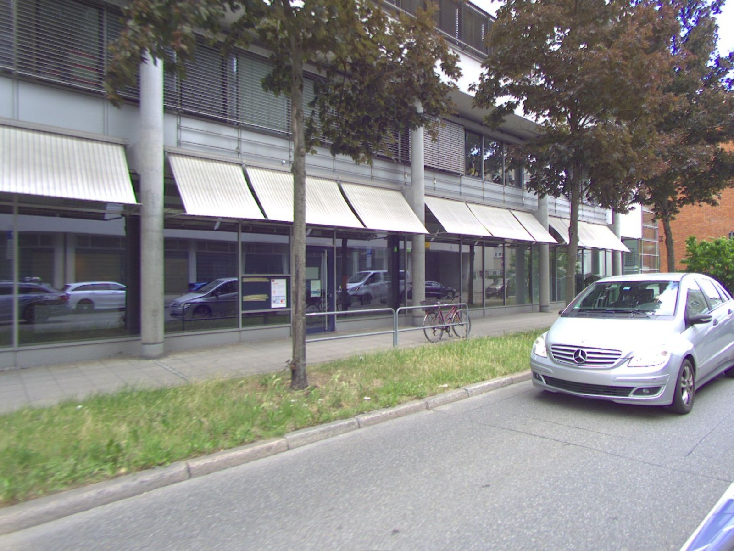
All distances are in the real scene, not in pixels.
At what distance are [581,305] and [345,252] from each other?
376 inches

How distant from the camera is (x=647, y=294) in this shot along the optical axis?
25.1 ft

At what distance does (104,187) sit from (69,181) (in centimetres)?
51

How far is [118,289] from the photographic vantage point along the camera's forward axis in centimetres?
1341

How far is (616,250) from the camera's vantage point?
76.2 ft

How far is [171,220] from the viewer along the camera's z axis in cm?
1090

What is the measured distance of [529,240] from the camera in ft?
62.1

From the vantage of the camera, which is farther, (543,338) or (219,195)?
(219,195)

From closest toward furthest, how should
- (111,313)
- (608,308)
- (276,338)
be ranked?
(608,308)
(276,338)
(111,313)

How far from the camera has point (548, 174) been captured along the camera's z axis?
1337 centimetres

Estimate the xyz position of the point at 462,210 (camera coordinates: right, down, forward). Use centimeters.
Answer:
(319, -209, 1503)

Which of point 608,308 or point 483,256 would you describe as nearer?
point 608,308

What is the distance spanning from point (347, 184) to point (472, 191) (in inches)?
232

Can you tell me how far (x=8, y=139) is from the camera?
7605 millimetres

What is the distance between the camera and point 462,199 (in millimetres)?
15568

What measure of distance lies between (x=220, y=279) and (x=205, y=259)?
0.82 metres

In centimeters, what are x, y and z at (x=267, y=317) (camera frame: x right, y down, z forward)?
(-343, 139, 1589)

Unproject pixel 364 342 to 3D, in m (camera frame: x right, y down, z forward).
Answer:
(-0.05, 1.48, 10.56)

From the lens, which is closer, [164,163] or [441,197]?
[164,163]

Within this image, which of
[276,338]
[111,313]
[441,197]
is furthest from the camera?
[441,197]

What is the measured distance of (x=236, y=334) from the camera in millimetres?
10620

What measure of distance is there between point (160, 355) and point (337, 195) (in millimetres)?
5545

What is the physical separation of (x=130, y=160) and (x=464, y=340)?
299 inches
